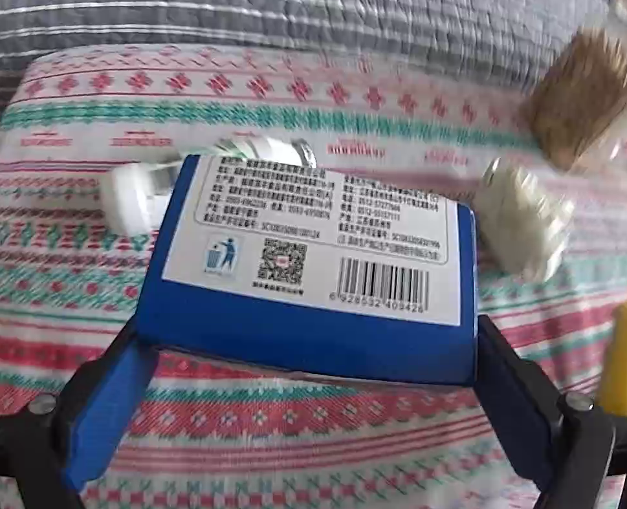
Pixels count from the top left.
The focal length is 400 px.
<question>Would you say the flat blue cardboard box at column 312, row 259 or the white plastic bottle at column 133, row 196 is farther from the camera? Answer in JSON.</question>
<answer>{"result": "white plastic bottle"}</answer>
<question>the depth at pixel column 290, row 286 (inches)? Round it. Answer in JSON.</question>
<answer>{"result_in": 4}</answer>
<question>what depth is pixel column 418, row 387 at
(in inches) Round it. Answer in JSON.</question>
<answer>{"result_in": 4}</answer>
<question>Please give distance of the flat blue cardboard box at column 312, row 259 from pixel column 228, row 129. (in inches) Round it. Answer in JSON.</question>
<answer>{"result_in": 7}</answer>
<question>Could you check if pixel column 228, row 129 is closer to the camera than 4 inches? Answer in JSON.</question>
<answer>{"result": false}</answer>
